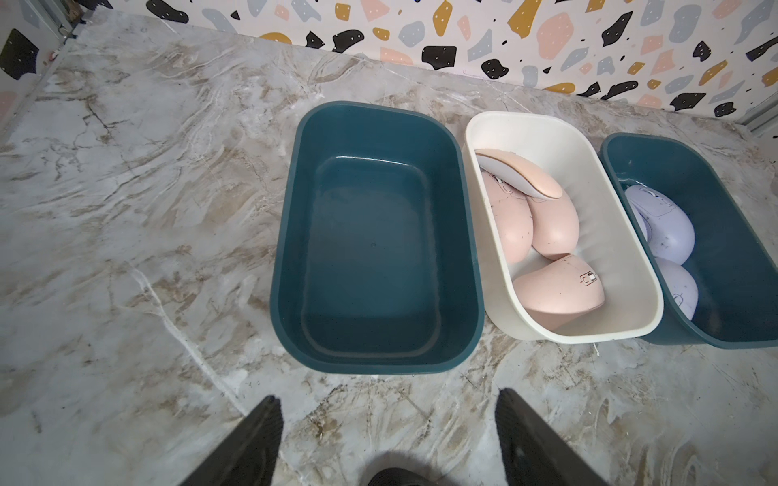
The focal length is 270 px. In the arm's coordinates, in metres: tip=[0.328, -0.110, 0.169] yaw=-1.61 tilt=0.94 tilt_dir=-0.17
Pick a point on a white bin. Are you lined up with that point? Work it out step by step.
White bin: pixel (611, 253)
Spot straight below the gripper: (350, 401)
Error right in the picture ≈ 0.266 m
Error up in the picture ≈ 0.132 m
Picture right, in the arm's axes = (cos(yaw), sin(yaw)) = (cos(-1.61), sin(-1.61)) = (-0.039, -0.999)
Picture up, in the arm's axes = (-sin(yaw), cos(yaw)) = (0.999, -0.039)
Move = error right × picture right + error up × picture up = 0.266 × (-0.039, -0.999) + 0.132 × (0.999, -0.039) = (0.121, -0.271) m
Goal = tip + move = (0.328, -0.110) + (0.121, -0.271) = (0.449, -0.381) m
Length of the move = √(0.121² + (-0.271)²) = 0.297 m
Lined up (within 0.02 m)? 0.297 ≥ 0.02, so no
